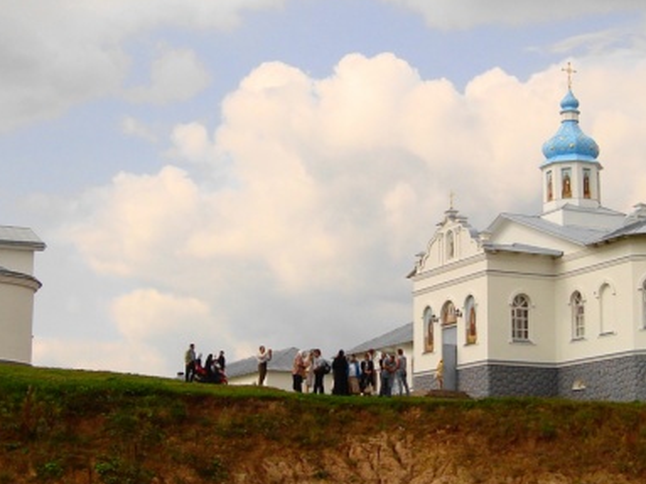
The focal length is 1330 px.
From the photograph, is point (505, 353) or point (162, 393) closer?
point (162, 393)

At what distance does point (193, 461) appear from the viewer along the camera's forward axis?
24269 millimetres

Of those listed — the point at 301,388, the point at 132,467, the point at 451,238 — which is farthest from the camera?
the point at 451,238

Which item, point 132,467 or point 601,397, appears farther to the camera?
point 601,397

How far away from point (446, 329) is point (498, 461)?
16013 mm

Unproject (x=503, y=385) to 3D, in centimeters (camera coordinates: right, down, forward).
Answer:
(531, 422, 3899)

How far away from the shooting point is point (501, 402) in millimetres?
27931

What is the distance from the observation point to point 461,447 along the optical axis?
26050mm

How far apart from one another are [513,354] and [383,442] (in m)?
13.9

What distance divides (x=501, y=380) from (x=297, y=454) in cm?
1493

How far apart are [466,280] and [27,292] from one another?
534 inches

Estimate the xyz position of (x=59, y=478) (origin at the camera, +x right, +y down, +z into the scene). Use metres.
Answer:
(-4.44, 3.99, 22.80)

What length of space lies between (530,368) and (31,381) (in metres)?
17.9

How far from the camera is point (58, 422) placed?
24.7 meters

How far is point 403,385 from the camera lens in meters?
35.1

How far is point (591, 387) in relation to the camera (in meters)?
38.4

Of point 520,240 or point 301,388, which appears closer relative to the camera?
point 301,388

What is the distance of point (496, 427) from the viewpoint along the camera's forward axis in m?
26.7

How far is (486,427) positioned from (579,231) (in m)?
16.4

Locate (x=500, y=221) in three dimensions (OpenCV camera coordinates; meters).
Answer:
(5.68, -0.65, 42.38)

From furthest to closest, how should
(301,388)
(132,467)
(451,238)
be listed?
(451,238)
(301,388)
(132,467)

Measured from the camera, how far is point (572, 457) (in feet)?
83.8

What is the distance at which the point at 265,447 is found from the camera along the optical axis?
25.3 meters
